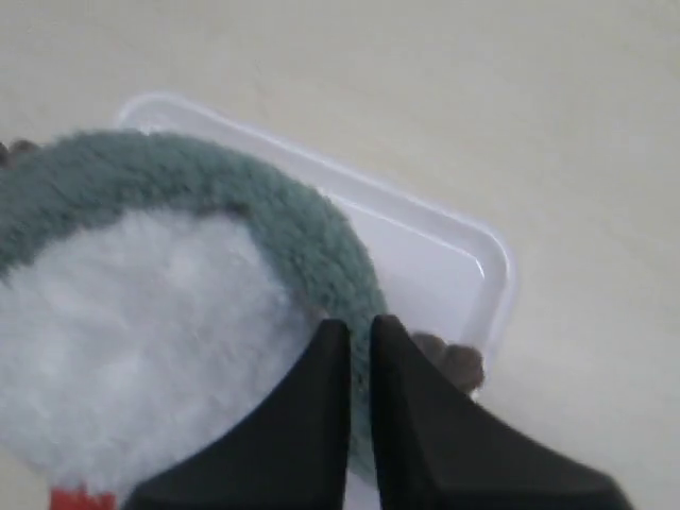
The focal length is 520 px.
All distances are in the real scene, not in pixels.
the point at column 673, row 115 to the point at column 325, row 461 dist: 353 mm.
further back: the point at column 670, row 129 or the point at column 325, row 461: The point at column 670, row 129.
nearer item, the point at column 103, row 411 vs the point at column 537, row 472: The point at column 537, row 472.
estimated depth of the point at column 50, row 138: 347 mm.
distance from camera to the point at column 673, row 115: 328 mm.
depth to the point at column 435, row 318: 313 mm.
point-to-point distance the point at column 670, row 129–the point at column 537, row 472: 339 mm.
